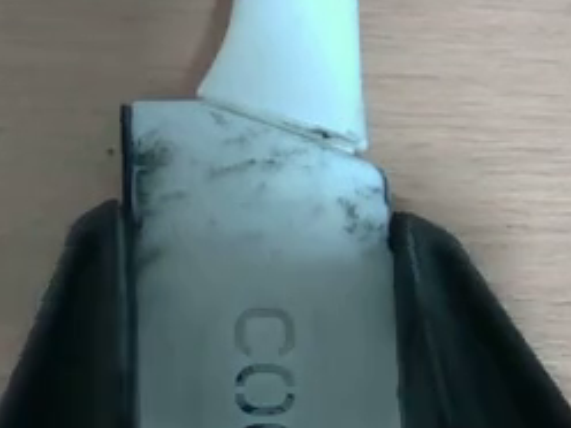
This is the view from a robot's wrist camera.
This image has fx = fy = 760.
Relative to the camera, point (x=31, y=251) sits at a depth of 13.6 cm.
The vector from point (x=31, y=251) to point (x=562, y=277) has a length of 10.2 cm.
The z-distance from the camera to point (x=270, y=14) is 14.1 cm.
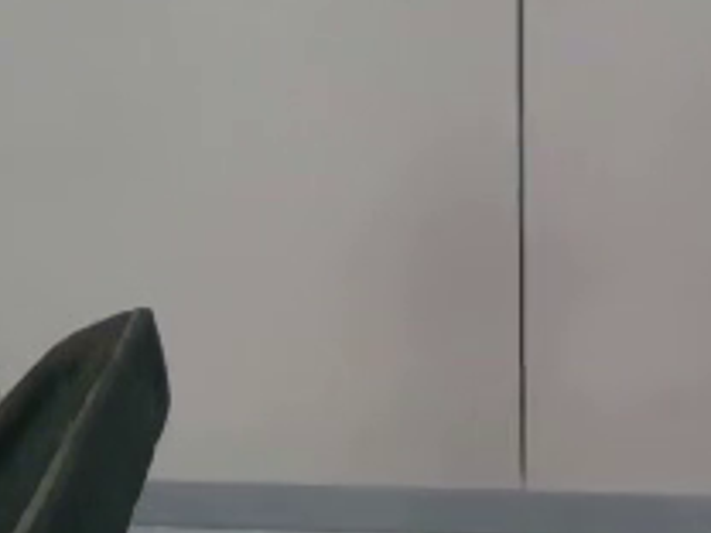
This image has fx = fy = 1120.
Relative to the camera, point (x=189, y=247) sits at a depth of 77.5 cm.
The vector from point (x=210, y=428) to point (x=487, y=8) has a length of 40.1 cm.
The z-distance from the camera to point (x=172, y=261) is 78.5 cm.
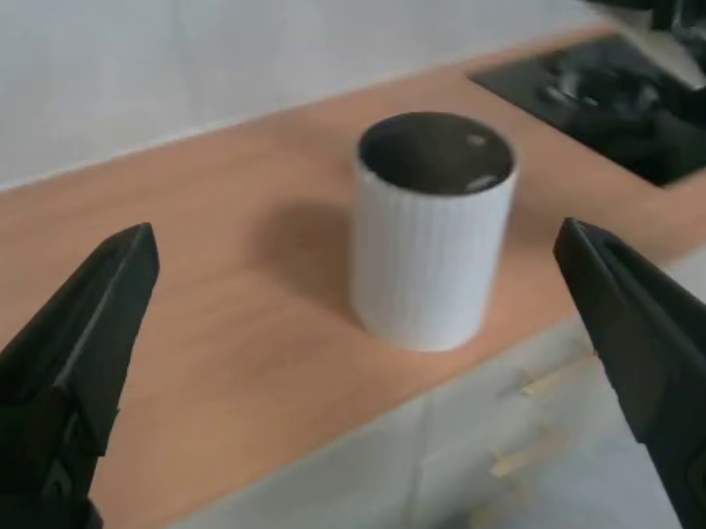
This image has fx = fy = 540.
Relative to the camera, point (x=43, y=139) sits at a depth of 74.7 cm.
The vector from point (x=221, y=40) to point (x=195, y=376) has a length of 52.8 cm.
The z-distance from the camera to point (x=55, y=152) is 76.7 cm.
